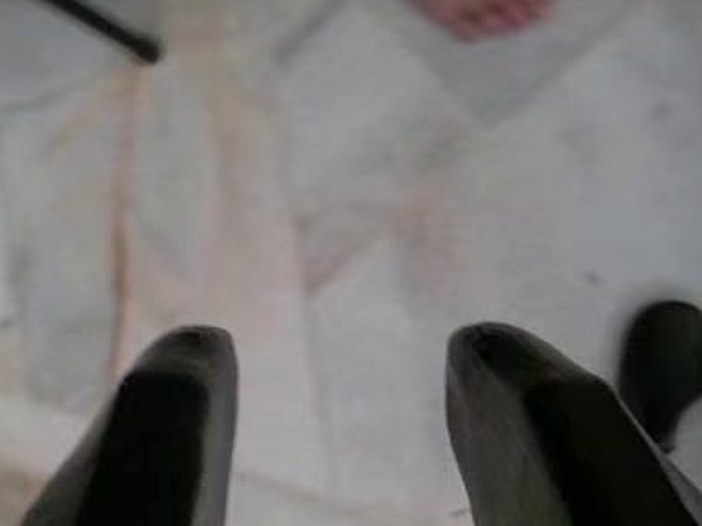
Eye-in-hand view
What depth would a depth sensor at the camera report for the spot at [120, 288]?
Options: 28.5 inches | 13.7 inches
=> 28.5 inches
Guess how far the spot at [183, 347] is from the lens.
Options: 1.8 inches | 5.9 inches | 3.3 inches | 10.8 inches
=> 3.3 inches
Could you work out the distance between the spot at [120, 288] and the spot at [373, 136]?
Options: 6.6 inches | 11.6 inches
=> 11.6 inches
At what distance from the camera does the spot at [373, 136] appear?
Options: 26.5 inches | 39.3 inches | 58.3 inches
=> 26.5 inches
